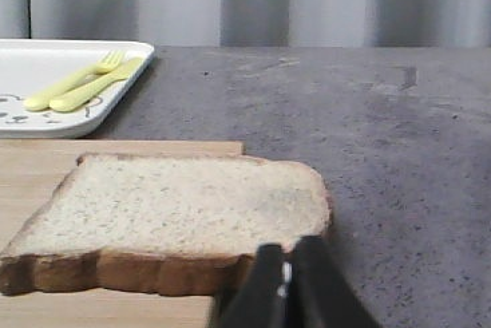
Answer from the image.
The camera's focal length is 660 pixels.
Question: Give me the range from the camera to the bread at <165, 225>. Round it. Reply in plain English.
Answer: Roughly 12 in from the viewpoint.

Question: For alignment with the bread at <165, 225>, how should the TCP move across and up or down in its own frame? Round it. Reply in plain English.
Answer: Move the gripper 2 in to the left and 3 in down.

